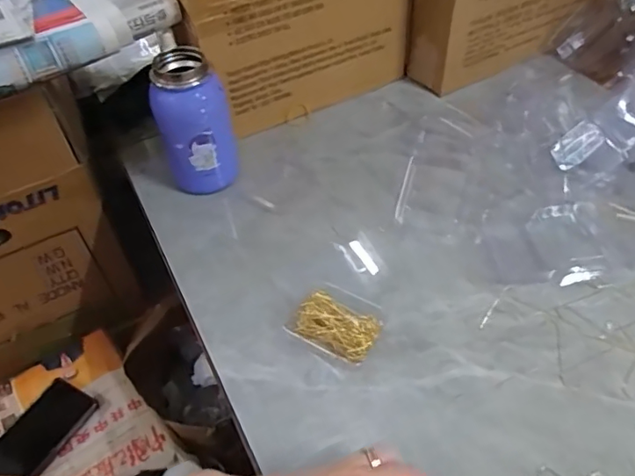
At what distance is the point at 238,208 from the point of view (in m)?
0.578

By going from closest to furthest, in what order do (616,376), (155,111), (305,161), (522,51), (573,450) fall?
1. (573,450)
2. (616,376)
3. (155,111)
4. (305,161)
5. (522,51)

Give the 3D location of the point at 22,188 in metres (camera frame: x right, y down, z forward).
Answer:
(-0.348, -0.059, 0.620)

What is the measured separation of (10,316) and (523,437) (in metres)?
0.694

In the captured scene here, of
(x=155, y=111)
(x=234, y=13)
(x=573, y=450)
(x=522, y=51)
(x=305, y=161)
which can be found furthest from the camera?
(x=522, y=51)

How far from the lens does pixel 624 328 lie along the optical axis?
450 mm

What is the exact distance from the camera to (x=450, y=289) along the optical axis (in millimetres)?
486

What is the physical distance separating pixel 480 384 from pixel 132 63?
2.000ft

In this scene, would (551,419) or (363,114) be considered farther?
(363,114)

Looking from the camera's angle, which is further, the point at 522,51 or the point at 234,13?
the point at 522,51

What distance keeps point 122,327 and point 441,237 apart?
55.9 centimetres

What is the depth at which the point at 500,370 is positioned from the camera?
42.8cm

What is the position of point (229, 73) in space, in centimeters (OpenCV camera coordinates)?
(-9.9, -18.6, 59.2)

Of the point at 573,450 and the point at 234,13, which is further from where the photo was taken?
the point at 234,13

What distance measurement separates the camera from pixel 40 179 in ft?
2.052

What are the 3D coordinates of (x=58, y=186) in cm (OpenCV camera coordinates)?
(-31.8, -6.3, 64.6)

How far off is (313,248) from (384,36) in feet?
1.040

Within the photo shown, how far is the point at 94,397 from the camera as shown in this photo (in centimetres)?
72.6

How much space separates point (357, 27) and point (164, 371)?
24.02 inches

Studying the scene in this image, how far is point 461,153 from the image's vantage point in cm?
59.9

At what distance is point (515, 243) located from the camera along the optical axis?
1.698 feet

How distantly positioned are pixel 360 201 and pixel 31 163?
1.243 ft

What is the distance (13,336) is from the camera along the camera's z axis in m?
0.775
